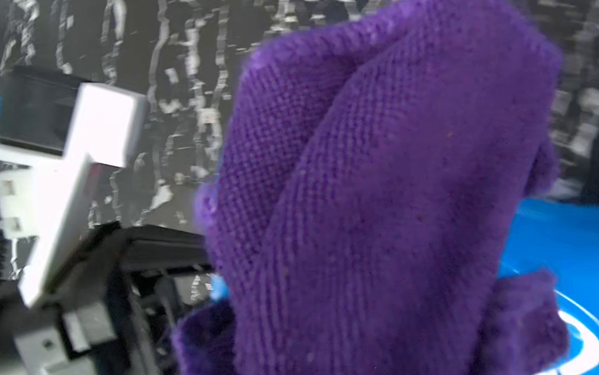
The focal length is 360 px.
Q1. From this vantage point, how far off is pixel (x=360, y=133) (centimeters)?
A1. 6.0 cm.

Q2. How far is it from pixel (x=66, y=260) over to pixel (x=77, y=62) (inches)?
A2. 7.4 in.

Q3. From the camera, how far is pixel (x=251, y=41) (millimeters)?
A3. 227 mm.

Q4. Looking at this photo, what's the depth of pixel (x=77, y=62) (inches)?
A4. 11.8 in.

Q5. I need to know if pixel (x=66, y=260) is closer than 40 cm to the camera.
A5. Yes.

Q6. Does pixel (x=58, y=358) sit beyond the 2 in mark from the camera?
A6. Yes.

